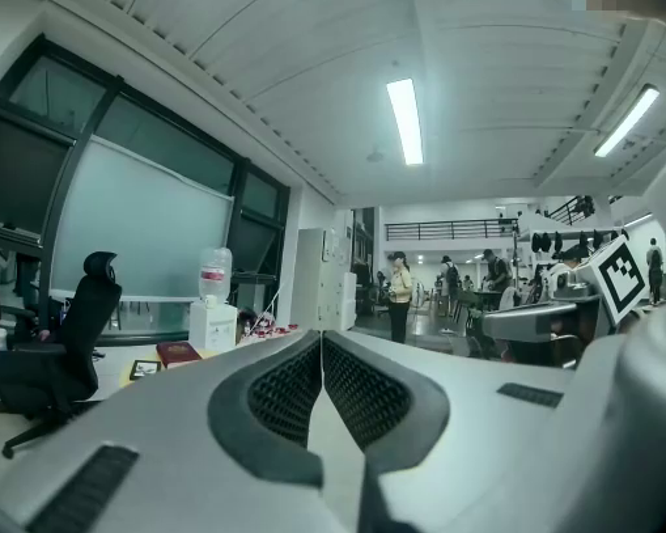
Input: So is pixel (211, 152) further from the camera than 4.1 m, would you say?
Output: no
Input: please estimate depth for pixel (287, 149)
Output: 227 cm
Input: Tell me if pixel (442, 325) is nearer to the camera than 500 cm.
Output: yes
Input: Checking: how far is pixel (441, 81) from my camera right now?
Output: 115 cm
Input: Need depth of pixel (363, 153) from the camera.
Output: 238 cm
